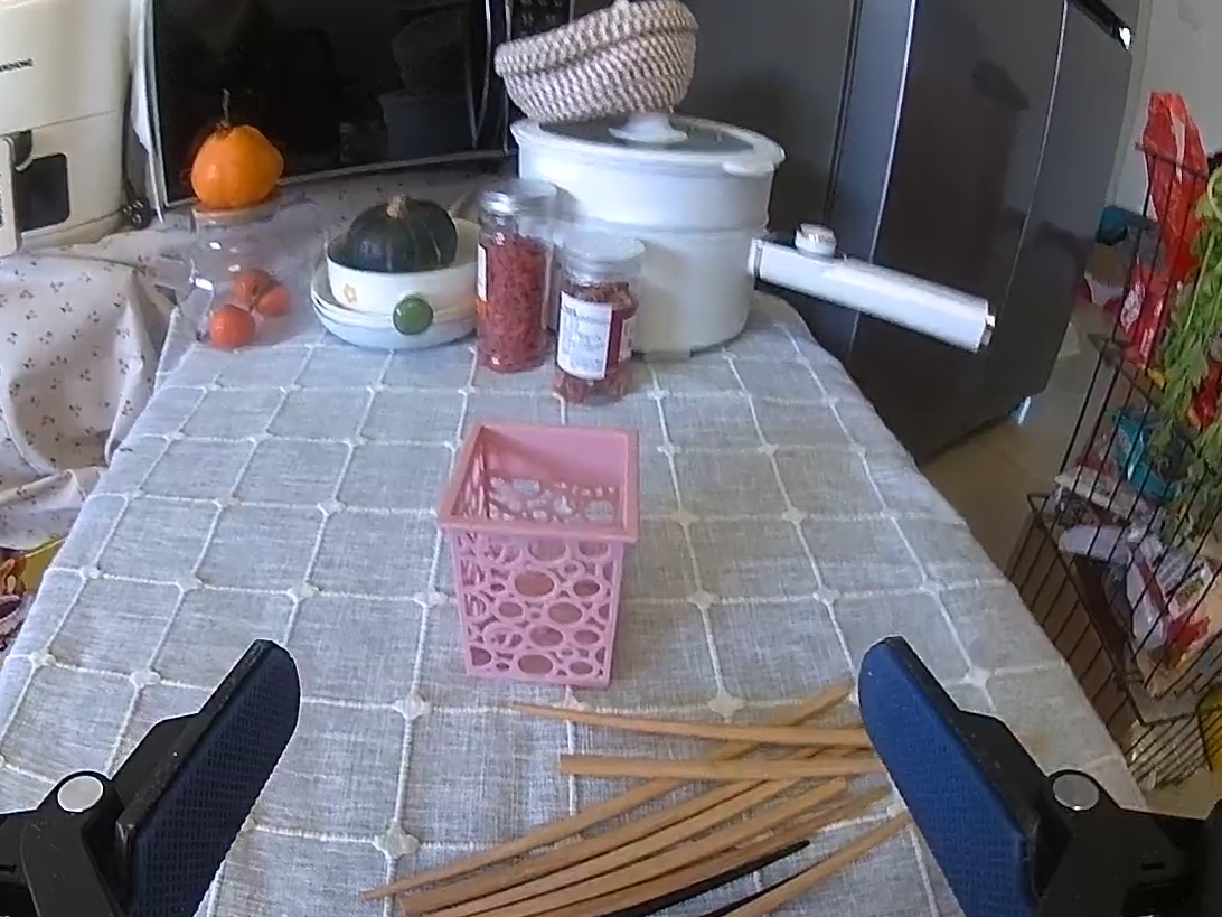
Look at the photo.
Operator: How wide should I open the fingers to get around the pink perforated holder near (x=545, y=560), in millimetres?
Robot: Around 69 mm, I'd say.
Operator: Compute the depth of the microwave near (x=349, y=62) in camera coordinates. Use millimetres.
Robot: It's roughly 569 mm from the lens.
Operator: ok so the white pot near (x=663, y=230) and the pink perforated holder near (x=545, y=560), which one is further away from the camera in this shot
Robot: Farther: the white pot
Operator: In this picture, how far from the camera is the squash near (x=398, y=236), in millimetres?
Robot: Roughly 542 mm.
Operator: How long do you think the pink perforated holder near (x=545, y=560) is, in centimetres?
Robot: I make the pink perforated holder near (x=545, y=560) about 12.0 cm.
